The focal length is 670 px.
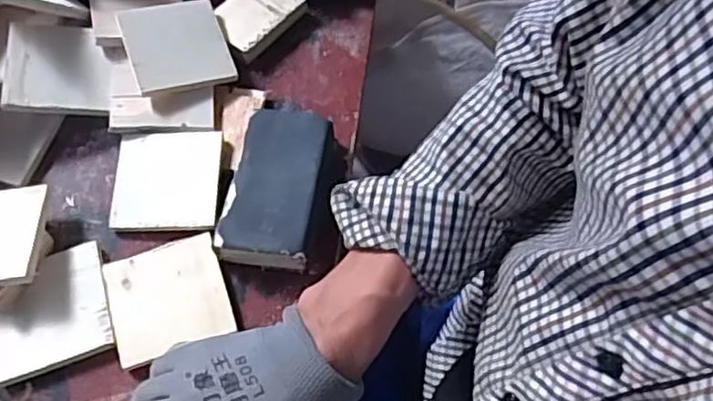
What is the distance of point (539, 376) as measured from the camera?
349 millimetres

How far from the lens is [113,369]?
1.692 ft

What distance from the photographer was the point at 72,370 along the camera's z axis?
51.6 cm

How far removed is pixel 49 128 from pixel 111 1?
137mm

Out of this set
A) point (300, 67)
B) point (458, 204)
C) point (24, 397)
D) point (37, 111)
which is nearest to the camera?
point (458, 204)

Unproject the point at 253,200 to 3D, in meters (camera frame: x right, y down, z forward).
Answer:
(-0.083, 0.000, 0.544)

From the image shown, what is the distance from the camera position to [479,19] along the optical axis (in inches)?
27.50

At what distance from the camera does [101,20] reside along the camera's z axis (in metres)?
0.623

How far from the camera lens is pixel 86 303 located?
0.529m

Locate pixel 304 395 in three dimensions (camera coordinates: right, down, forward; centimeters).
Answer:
(-3.1, 11.5, 39.7)

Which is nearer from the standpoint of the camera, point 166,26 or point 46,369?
point 46,369

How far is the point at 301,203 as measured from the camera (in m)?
0.540

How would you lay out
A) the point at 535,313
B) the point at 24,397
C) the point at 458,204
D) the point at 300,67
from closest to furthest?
1. the point at 535,313
2. the point at 458,204
3. the point at 24,397
4. the point at 300,67

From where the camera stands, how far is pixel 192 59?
60.9 cm

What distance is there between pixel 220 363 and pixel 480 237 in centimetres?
17.9

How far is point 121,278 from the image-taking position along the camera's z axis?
0.541m

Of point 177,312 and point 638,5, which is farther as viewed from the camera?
point 177,312

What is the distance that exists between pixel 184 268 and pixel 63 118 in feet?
0.612

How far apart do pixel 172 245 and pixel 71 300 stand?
0.088m

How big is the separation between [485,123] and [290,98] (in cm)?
25.8

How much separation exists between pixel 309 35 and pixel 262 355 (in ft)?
1.212

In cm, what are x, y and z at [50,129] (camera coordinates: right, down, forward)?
(-27.4, -6.3, 60.0)
